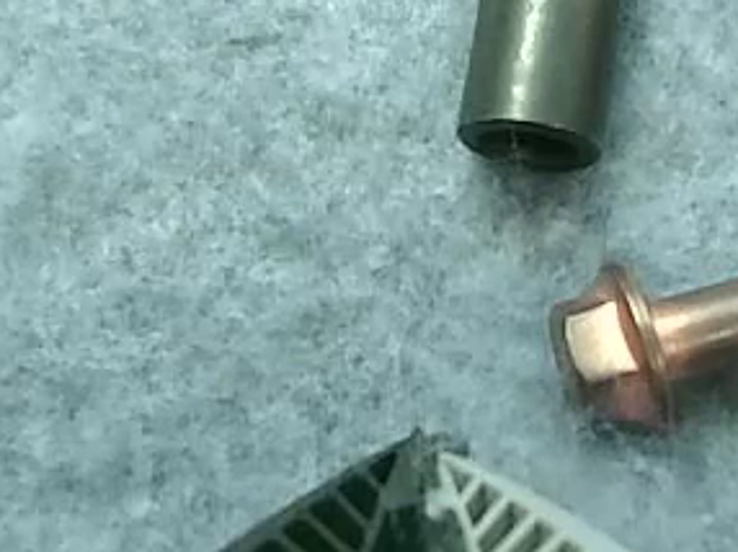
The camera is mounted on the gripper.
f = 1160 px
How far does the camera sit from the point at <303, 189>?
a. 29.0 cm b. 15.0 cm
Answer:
b. 15.0 cm
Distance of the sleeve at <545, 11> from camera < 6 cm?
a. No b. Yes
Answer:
a. No
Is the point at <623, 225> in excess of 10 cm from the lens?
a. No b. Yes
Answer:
b. Yes
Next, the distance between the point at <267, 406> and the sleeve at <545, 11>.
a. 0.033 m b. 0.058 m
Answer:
b. 0.058 m
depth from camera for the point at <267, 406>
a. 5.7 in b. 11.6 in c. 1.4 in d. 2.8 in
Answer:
a. 5.7 in
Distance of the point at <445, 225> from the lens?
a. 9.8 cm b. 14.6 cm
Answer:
b. 14.6 cm
